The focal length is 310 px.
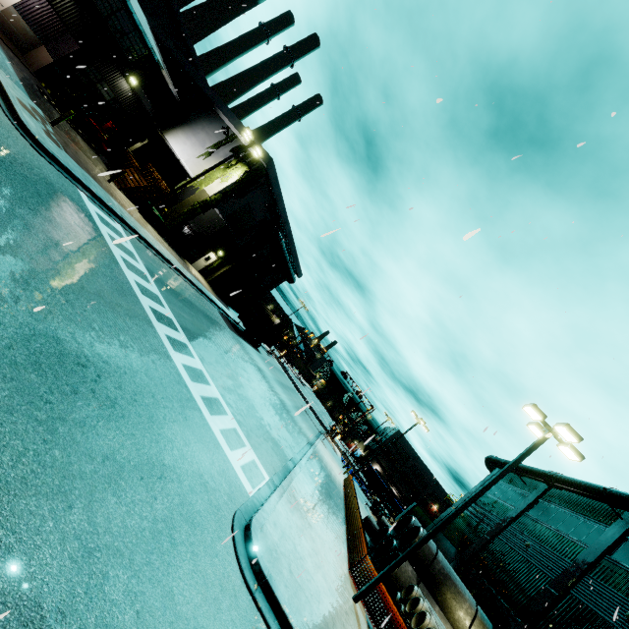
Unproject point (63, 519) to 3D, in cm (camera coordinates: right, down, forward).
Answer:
(-320, 261, 400)

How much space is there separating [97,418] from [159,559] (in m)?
2.61

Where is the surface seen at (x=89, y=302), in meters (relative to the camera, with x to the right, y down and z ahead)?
(-5.89, -0.32, 8.24)

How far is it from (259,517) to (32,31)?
31.6m

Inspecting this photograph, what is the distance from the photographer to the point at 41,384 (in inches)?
199

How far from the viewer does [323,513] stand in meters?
15.4

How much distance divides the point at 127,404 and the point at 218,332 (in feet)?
52.3

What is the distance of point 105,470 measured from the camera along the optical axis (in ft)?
16.9

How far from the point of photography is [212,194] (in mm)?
24734

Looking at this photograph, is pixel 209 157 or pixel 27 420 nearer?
pixel 27 420

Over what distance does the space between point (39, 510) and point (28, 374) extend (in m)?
2.17

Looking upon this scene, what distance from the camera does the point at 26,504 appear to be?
372 cm

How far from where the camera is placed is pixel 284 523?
32.6 feet

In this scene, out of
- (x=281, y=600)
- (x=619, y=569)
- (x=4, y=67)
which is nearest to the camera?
(x=281, y=600)

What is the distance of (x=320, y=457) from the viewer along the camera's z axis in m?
27.2

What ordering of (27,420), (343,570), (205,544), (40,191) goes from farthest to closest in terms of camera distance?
1. (343,570)
2. (40,191)
3. (205,544)
4. (27,420)

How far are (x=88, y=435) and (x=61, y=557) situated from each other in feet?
6.43

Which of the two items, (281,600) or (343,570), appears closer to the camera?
(281,600)

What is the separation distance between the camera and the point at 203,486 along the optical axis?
7562mm

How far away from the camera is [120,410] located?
650 centimetres

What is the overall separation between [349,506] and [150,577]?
19.3 m

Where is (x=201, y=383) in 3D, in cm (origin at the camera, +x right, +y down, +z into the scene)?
(-436, 268, 1218)

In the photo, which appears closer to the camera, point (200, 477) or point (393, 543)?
point (200, 477)
